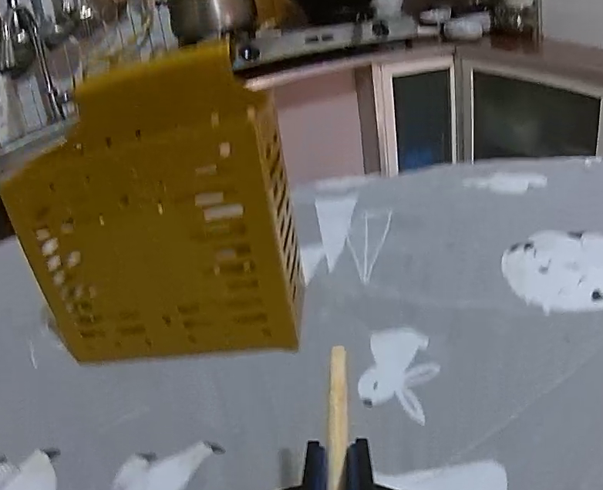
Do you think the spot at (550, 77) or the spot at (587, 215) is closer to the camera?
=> spot at (587, 215)
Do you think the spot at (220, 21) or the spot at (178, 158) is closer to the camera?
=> spot at (178, 158)
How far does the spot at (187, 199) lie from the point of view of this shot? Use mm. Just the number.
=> 230
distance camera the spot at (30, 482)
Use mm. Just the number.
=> 204
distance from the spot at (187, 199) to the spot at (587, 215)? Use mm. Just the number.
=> 314
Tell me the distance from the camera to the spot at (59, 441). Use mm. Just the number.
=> 228
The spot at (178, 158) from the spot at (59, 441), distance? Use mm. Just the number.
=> 168
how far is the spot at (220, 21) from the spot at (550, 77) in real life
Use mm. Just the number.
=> 895
